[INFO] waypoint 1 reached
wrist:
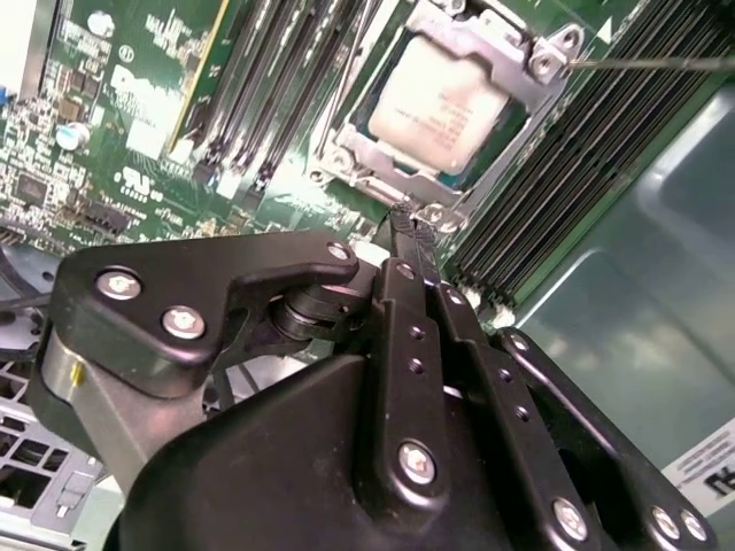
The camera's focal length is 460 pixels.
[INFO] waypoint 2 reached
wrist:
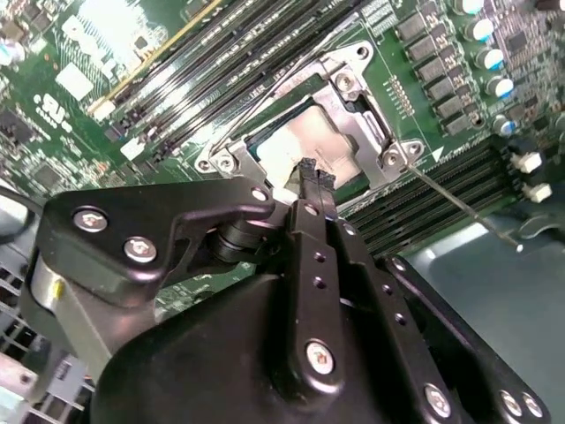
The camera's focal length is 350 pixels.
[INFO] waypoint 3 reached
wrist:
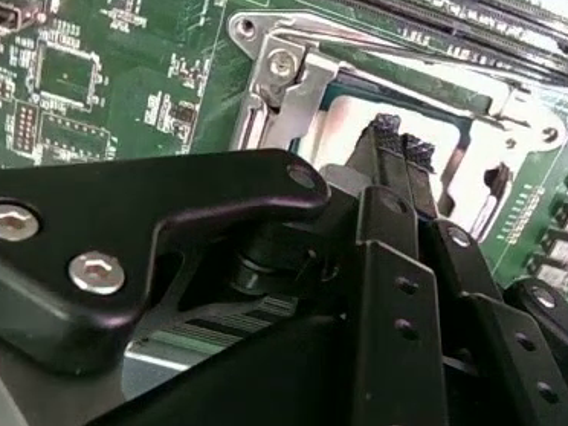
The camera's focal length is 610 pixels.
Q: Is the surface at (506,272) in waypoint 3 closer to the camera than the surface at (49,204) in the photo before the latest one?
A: no
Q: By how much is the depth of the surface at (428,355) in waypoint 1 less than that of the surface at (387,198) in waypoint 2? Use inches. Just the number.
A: 4.1
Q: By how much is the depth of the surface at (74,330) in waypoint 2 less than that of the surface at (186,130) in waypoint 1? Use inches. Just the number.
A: 3.6
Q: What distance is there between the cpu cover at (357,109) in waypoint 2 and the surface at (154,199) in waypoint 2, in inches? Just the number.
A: 4.5
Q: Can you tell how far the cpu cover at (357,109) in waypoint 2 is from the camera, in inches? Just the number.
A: 6.6
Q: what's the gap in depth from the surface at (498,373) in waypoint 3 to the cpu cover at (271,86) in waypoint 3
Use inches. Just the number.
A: 3.5
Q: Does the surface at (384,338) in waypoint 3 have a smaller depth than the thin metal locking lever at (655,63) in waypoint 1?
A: yes
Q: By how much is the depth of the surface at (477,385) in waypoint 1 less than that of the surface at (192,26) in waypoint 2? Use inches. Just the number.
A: 2.2
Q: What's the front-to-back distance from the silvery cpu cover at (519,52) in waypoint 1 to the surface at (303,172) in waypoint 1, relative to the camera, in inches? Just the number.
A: 1.2
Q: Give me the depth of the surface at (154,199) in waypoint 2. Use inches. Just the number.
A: 3.4
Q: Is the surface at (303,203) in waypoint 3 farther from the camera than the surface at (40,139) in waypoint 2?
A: no
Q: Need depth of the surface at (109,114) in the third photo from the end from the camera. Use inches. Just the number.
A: 7.0
